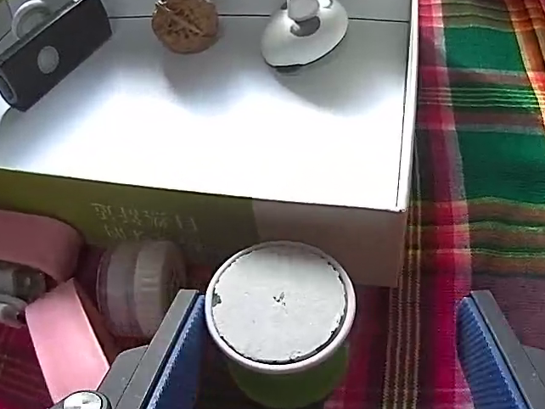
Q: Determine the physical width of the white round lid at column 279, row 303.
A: 33 millimetres
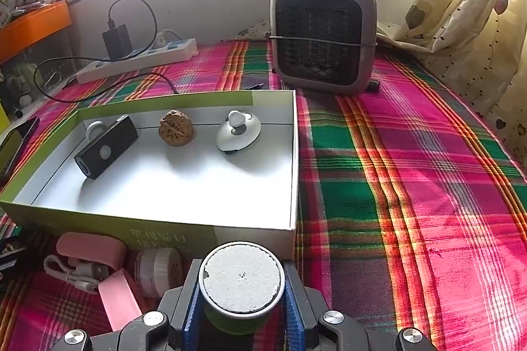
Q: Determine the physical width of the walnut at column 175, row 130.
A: 28 millimetres
